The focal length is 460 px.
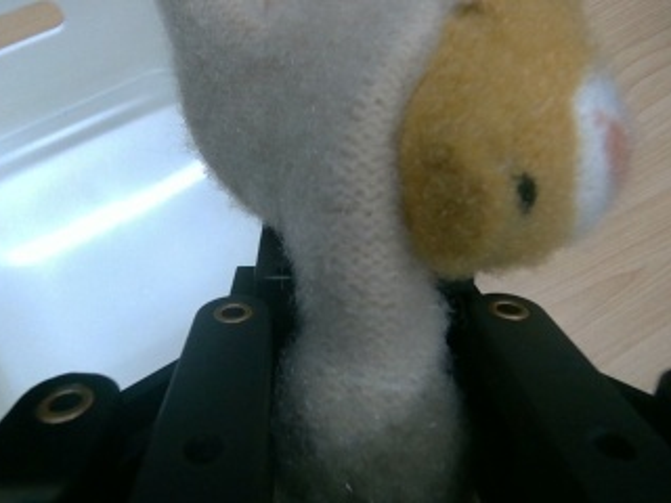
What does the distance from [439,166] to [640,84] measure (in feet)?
1.188

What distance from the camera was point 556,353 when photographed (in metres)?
0.069

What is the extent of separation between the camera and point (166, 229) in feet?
0.883

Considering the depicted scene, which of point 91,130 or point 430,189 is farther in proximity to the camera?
point 91,130

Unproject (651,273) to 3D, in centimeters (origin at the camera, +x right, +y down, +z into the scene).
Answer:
(21.1, 1.5, 31.3)

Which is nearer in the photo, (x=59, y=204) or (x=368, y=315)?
(x=368, y=315)

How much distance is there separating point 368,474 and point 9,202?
0.278 metres

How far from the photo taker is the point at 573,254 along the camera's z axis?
1.006 feet

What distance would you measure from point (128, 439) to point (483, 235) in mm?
59

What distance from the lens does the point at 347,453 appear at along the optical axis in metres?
0.073

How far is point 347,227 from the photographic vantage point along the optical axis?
7.1 centimetres

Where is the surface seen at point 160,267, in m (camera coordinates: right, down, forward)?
(-0.104, 0.009, 0.265)

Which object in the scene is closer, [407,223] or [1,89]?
[407,223]

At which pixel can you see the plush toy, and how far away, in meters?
(361, 260), 0.072 meters

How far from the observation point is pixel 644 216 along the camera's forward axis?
0.321m

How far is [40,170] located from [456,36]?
10.87 inches

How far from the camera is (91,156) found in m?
0.269

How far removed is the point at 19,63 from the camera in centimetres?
24.3
